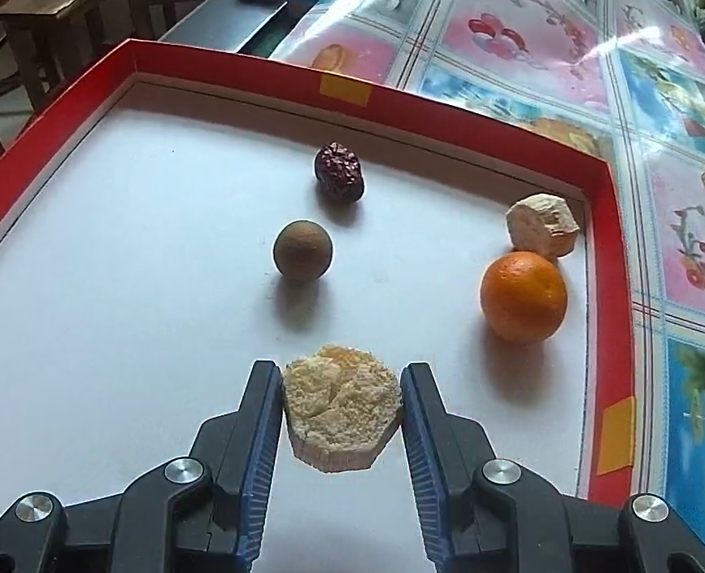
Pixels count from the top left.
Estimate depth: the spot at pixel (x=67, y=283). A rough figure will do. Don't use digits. Seven inches
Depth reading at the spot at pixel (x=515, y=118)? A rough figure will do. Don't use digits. Eleven inches
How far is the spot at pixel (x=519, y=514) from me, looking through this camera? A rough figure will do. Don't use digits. Three inches
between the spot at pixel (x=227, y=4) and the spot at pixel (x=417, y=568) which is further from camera The spot at pixel (x=227, y=4)
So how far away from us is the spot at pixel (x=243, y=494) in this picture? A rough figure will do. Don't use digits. Three inches
